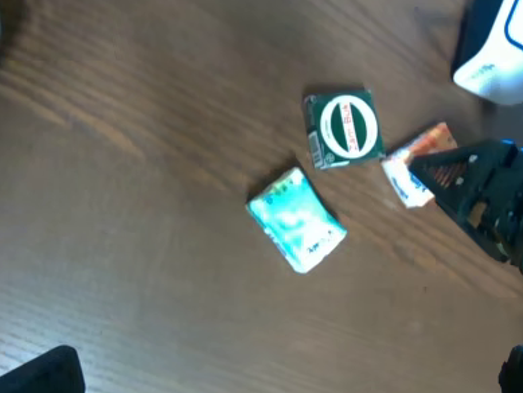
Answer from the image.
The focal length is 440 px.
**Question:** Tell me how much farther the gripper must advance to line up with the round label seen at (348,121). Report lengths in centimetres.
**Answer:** 32.0 centimetres

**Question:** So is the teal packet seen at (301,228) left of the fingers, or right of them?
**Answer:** Right

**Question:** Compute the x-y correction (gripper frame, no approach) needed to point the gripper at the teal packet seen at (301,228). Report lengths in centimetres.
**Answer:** 1.1 centimetres to the right and 9.5 centimetres down

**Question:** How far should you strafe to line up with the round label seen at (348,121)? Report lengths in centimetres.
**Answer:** 5.4 centimetres to the right

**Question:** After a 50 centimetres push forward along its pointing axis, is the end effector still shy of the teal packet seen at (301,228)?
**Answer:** No

